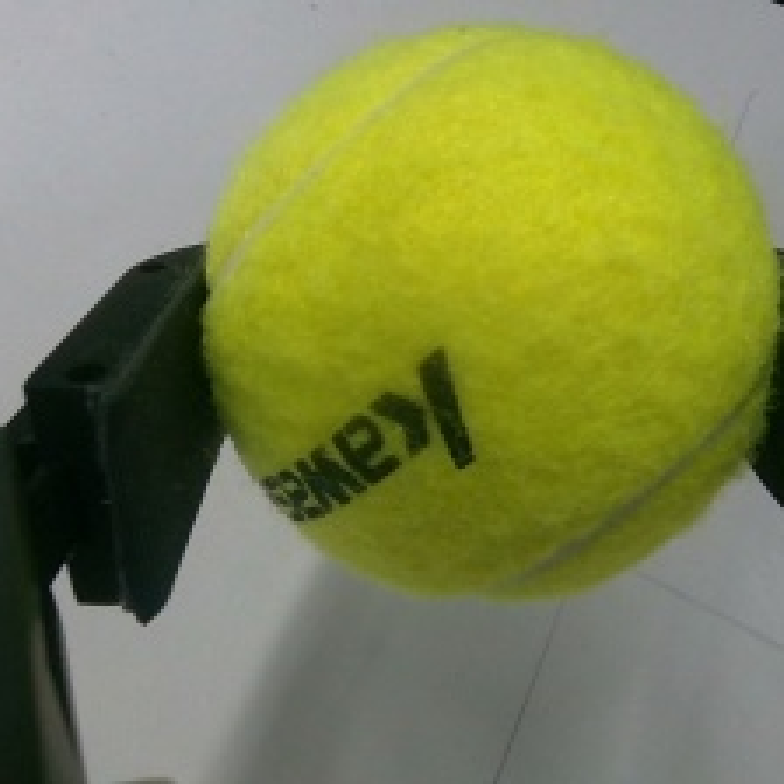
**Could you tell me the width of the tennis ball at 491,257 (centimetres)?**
6.6 centimetres

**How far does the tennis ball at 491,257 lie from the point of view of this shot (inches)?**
2.9 inches

